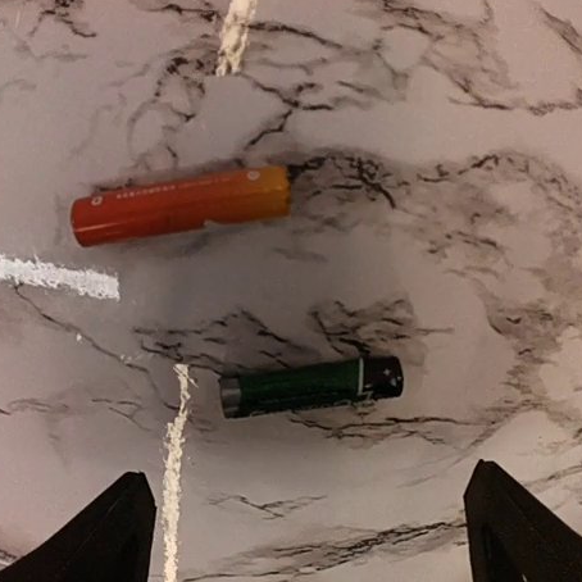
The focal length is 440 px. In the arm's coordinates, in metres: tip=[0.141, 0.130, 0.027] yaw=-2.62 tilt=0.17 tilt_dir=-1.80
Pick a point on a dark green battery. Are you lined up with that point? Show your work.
Dark green battery: at (309, 386)
Where the gripper would land: (301, 439)
Offset right in the image ≈ 0.001 m
Offset up in the image ≈ 0.022 m
Image right, in the arm's axes = (cos(yaw), sin(yaw)) = (cos(-2.62), sin(-2.62)) = (-0.867, -0.498)
Image up, in the arm's axes = (-sin(yaw), cos(yaw)) = (0.498, -0.867)
Move = offset right × image right + offset up × image up = 0.001 × (-0.867, -0.498) + 0.022 × (0.498, -0.867) = (0.010, -0.020) m
Target = tip + move = (0.141, 0.130) + (0.010, -0.020) = (0.151, 0.110) m
Length of the move = √(0.010² + (-0.020)²) = 0.022 m
Lined up (within 0.02 m)? 0.022 ≥ 0.02, so no
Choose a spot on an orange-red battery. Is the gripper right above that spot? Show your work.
Orange-red battery: at (181, 204)
Where the gripper would land: (301, 439)
Offset right in the image ≈ -0.023 m
Offset up in the image ≈ 0.065 m
Image right, in the arm's axes = (cos(yaw), sin(yaw)) = (cos(-2.62), sin(-2.62)) = (-0.867, -0.498)
Image up, in the arm's axes = (-sin(yaw), cos(yaw)) = (0.498, -0.867)
Move = offset right × image right + offset up × image up = -0.023 × (-0.867, -0.498) + 0.065 × (0.498, -0.867) = (0.052, -0.045) m
Target = tip + move = (0.141, 0.130) + (0.052, -0.045) = (0.193, 0.085) m
Length of the move = √(0.052² + (-0.045)²) = 0.069 m
Lined up (within 0.02 m)? 0.069 ≥ 0.02, so no
